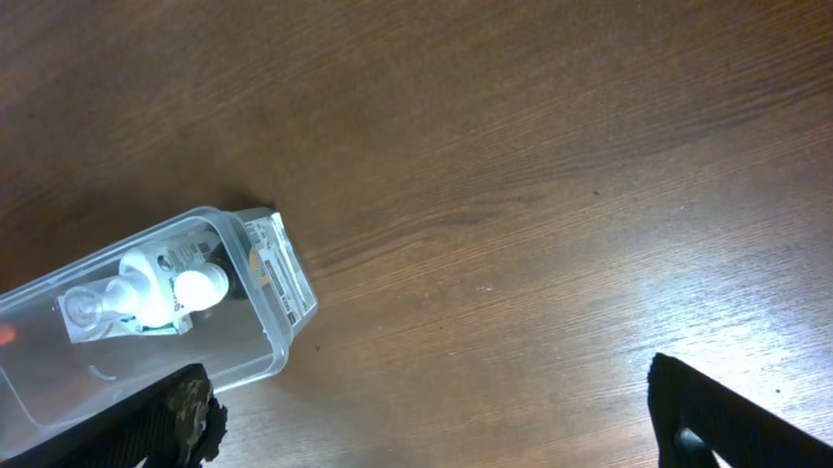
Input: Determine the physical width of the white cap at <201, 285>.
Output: 1.4 inches
